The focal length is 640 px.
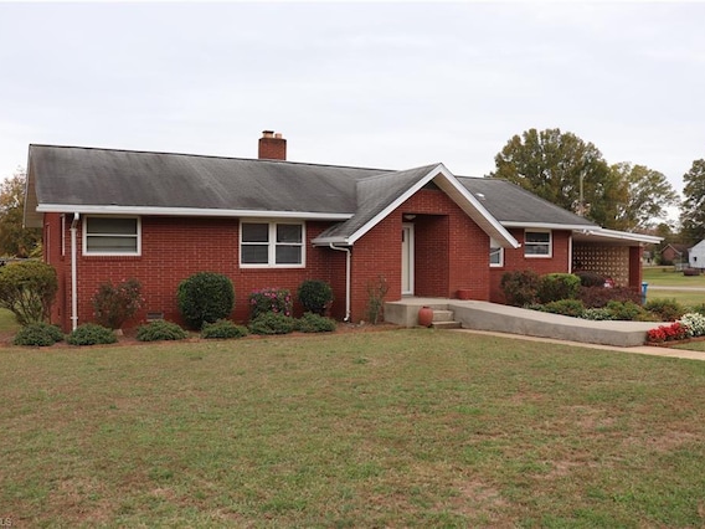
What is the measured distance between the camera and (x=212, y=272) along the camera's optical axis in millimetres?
15598

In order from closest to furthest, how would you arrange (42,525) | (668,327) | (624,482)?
(42,525), (624,482), (668,327)

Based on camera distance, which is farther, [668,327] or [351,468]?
[668,327]

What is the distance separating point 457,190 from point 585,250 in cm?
1078

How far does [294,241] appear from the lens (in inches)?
671

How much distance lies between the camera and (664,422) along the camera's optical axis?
677 cm

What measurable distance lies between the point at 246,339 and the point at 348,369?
4292mm

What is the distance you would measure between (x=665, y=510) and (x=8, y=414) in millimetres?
6566

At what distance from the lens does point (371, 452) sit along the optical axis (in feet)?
19.1

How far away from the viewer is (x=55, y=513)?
179 inches

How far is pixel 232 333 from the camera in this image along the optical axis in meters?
13.7

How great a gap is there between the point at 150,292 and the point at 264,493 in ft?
36.4

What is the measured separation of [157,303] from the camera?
1520 centimetres

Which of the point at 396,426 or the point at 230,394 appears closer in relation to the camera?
the point at 396,426

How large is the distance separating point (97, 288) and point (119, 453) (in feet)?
30.9

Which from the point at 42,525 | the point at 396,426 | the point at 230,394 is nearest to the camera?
the point at 42,525

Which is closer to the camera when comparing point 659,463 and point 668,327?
point 659,463

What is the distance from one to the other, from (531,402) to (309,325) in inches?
304

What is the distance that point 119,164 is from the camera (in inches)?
671

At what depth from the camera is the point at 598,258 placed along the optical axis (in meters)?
25.5

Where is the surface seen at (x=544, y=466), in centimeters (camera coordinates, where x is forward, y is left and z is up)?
(551, -164, -173)

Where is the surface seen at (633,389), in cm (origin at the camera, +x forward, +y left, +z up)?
(834, -365, -162)

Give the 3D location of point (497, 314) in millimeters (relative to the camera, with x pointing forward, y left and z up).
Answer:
(14981, -3370, -1171)
